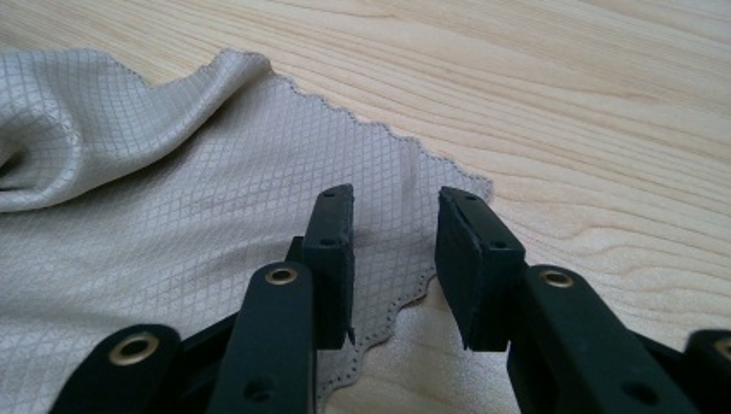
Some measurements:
Q: Judging by depth only, is point (514, 92) nearer to the viewer than point (587, 214)?
A: No
Q: How far off is the cloth at (171, 225) from whoever took this picture? (Unit: m) Tell me briefly.
A: Maybe 0.100 m.
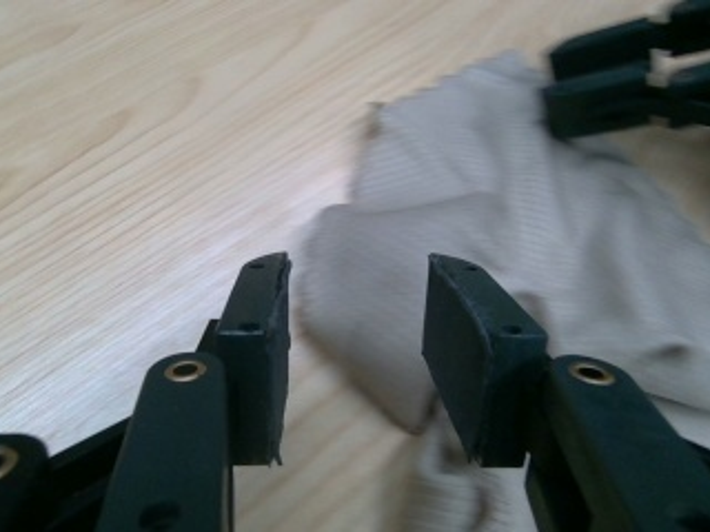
Q: Judging by depth only, is the cloth at (506, 233) nearer to the viewer than point (27, 315)?
A: No
Q: How far off is point (629, 136) from whoever took this picture? (Unit: m) Tell me briefly.
A: Maybe 0.226 m.
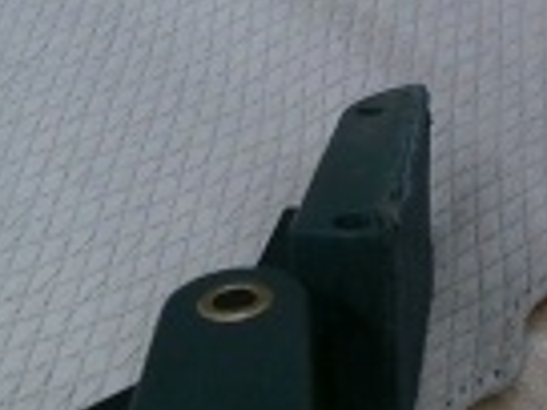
Q: How far off is the cloth at (247, 18) from whoever took this picture? (Unit: m) Tell me briefly.
A: Maybe 0.118 m.
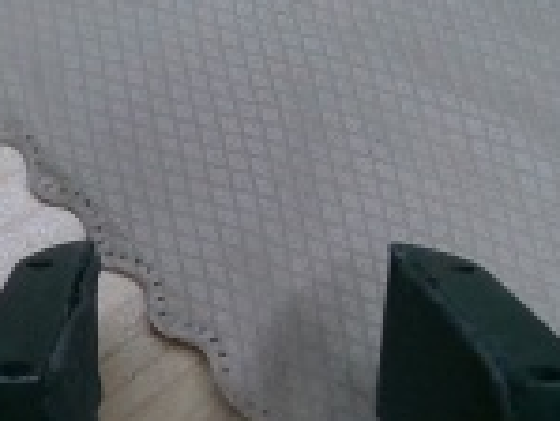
Q: How far off is the cloth at (419, 77) from whoever took this picture? (Unit: m) Tell me briefly.
A: Maybe 0.138 m.
